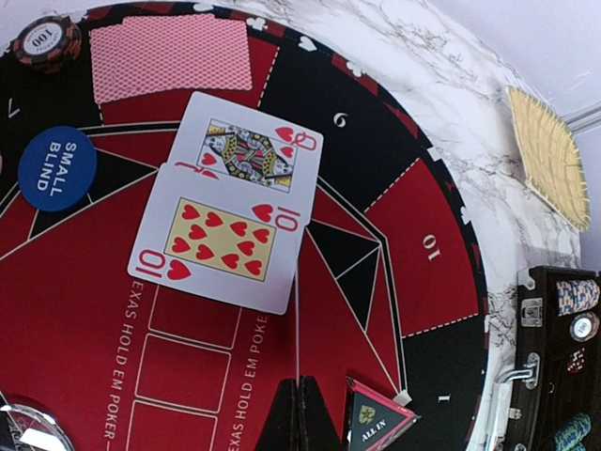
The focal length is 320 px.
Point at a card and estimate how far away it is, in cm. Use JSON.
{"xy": [220, 240], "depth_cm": 17.0}
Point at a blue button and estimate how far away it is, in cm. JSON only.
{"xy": [59, 162], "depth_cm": 14.0}
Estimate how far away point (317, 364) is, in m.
0.177
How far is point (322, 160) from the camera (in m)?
0.204
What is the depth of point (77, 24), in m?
0.158
